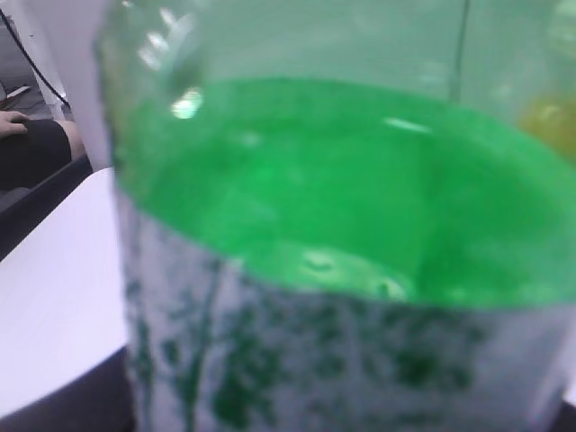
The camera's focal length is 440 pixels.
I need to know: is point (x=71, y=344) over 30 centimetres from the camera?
No
